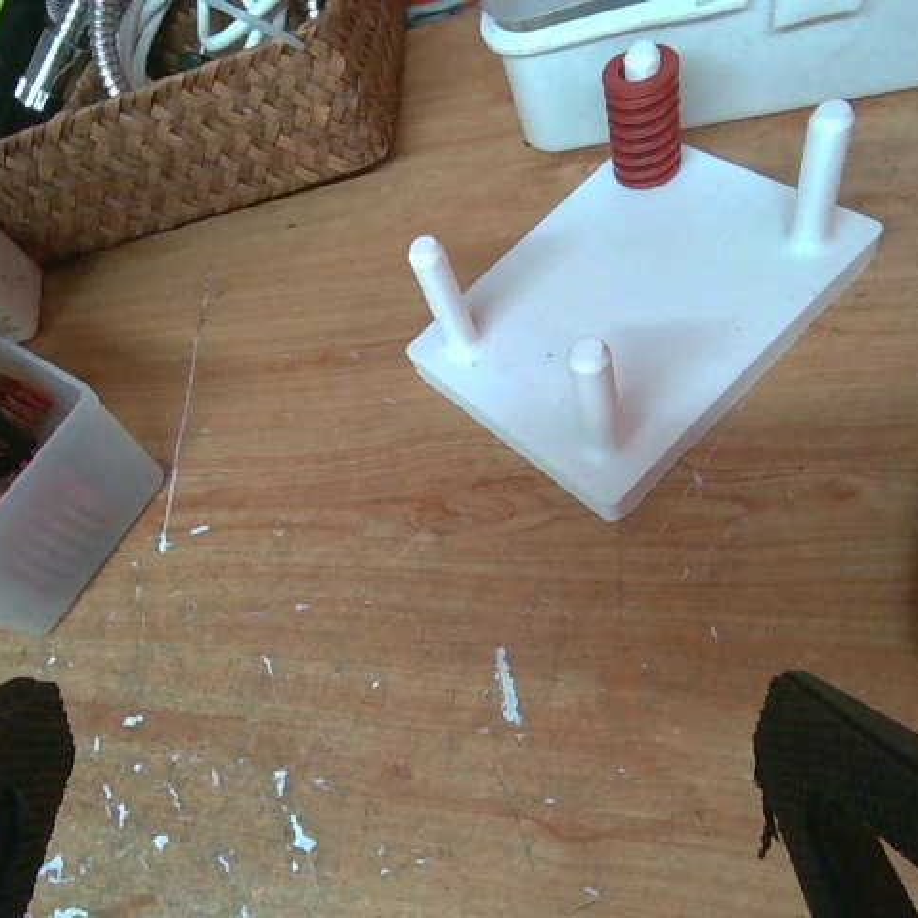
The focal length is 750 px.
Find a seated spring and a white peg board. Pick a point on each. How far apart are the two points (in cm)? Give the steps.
Seated spring: at (641, 119), depth: about 30.2 cm
White peg board: at (658, 362), depth: about 28.9 cm
Difference in the image plane: about 10.1 cm
Depth difference = 30.2 - 28.9 = 1.3 cm
Total distance = sqrt(difference in the image plane^2 + depth difference^2) = sqrt(10.1^2 + 1.3^2) = 10.2 cm
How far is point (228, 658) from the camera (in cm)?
30.3
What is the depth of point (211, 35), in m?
0.39
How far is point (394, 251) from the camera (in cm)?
38.6
